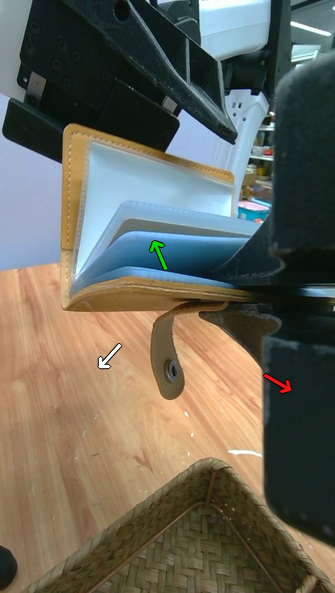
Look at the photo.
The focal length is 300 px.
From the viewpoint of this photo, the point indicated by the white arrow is 39.2 cm away.
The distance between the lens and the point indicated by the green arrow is 9.6 cm.
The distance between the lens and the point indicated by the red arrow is 3.2 cm.
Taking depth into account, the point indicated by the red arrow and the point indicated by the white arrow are 38.4 cm apart.
